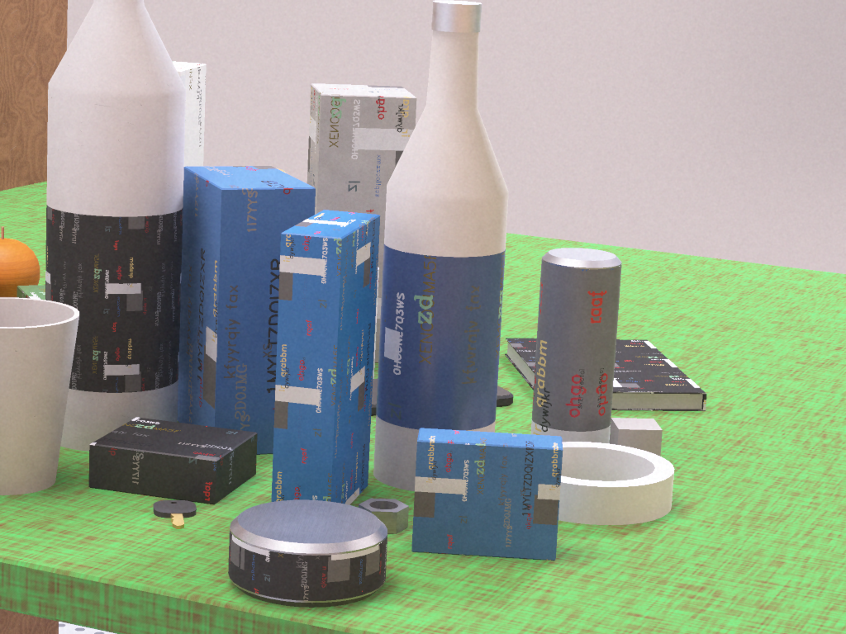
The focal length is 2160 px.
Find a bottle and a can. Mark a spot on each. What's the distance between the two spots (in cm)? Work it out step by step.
Bottle: pixel (441, 261), depth ≈ 131.6 cm
Can: pixel (576, 344), depth ≈ 142.2 cm
Offset across the image ≈ 10.3 cm
Depth offset = 142.2 - 131.6 = 10.6 cm
Total distance = √(offset across the image² + depth offset²) = √(10.3² + 10.6²) = 14.8 cm
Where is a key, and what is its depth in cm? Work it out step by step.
Position in the image: (175, 511)
Opposite edges: (154, 514), (195, 514)
Size in pixels = 195 - 154 = 41 px
True size ≈ 2.4 cm
Distance from the camera = focal length × true size / size in pixels = 2160 × 2.4 / 41 = 126.4 cm
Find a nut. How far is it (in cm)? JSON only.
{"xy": [388, 513], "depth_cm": 125.9}
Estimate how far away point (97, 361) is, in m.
1.387
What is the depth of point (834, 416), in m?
1.586
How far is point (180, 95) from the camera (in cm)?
138.2
